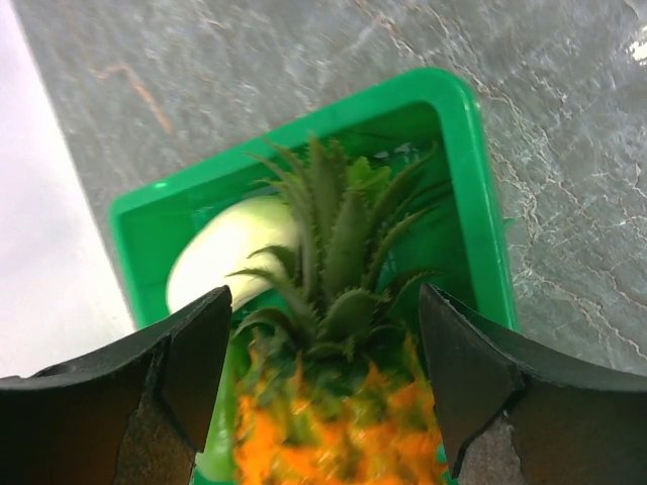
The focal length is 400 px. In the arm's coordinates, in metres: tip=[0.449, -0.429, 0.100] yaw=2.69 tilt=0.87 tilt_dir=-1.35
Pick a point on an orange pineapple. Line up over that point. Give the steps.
Orange pineapple: pixel (334, 425)
Spot straight below the gripper: (344, 283)
Gap right in the image ≈ 0.008 m, after correcting for the viewing angle (in raw pixels, the point is left of the landing spot)
Gap up in the image ≈ -0.049 m
Image right, in the arm's axes = (cos(yaw), sin(yaw)) = (cos(2.69), sin(2.69)) = (-0.900, 0.436)
Image up, in the arm's axes = (-sin(yaw), cos(yaw)) = (-0.436, -0.900)
Move = gap right · image right + gap up · image up = 0.008 · (-0.900, 0.436) + (-0.049) · (-0.436, -0.900) = (0.014, 0.048) m
New position = tip + move = (0.449, -0.429) + (0.014, 0.048) = (0.463, -0.381) m
Length of the move = √(0.014² + 0.048²) = 0.050 m
Lined up already (within 0.02 m)? 0.050 ≥ 0.02, so no
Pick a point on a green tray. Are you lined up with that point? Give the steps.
Green tray: pixel (475, 172)
Spot straight below the gripper: (344, 283)
Gap right in the image ≈ 0.045 m
Gap up in the image ≈ 0.045 m
Image right, in the arm's axes = (cos(yaw), sin(yaw)) = (cos(2.69), sin(2.69)) = (-0.900, 0.436)
Image up, in the arm's axes = (-sin(yaw), cos(yaw)) = (-0.436, -0.900)
Move = gap right · image right + gap up · image up = 0.045 · (-0.900, 0.436) + 0.045 · (-0.436, -0.900) = (-0.060, -0.021) m
New position = tip + move = (0.449, -0.429) + (-0.060, -0.021) = (0.389, -0.450) m
Length of the move = √((-0.060)² + (-0.021)²) = 0.064 m
Lined up (within 0.02 m)? 0.064 ≥ 0.02, so no
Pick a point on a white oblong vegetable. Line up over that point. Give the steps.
White oblong vegetable: pixel (227, 254)
Spot straight below the gripper: (344, 283)
Gap right in the image ≈ -0.082 m
Gap up in the image ≈ -0.002 m
Image right, in the arm's axes = (cos(yaw), sin(yaw)) = (cos(2.69), sin(2.69)) = (-0.900, 0.436)
Image up, in the arm's axes = (-sin(yaw), cos(yaw)) = (-0.436, -0.900)
Move = gap right · image right + gap up · image up = -0.082 · (-0.900, 0.436) + (-0.002) · (-0.436, -0.900) = (0.075, -0.034) m
New position = tip + move = (0.449, -0.429) + (0.075, -0.034) = (0.524, -0.463) m
Length of the move = √(0.075² + (-0.034)²) = 0.082 m
Lined up already (within 0.02 m)? 0.082 ≥ 0.02, so no
